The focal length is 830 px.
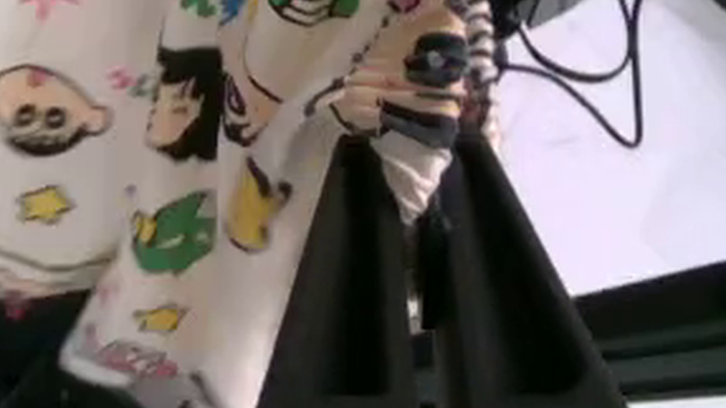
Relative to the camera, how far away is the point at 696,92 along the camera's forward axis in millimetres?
1771

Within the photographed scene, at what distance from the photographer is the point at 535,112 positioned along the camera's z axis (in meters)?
1.538

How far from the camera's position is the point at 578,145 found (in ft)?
5.105

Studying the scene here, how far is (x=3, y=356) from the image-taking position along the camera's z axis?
82.3 cm

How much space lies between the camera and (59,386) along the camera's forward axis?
498 millimetres

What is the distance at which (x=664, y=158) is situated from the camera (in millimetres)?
1651

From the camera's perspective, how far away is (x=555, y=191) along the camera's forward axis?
1.495 metres
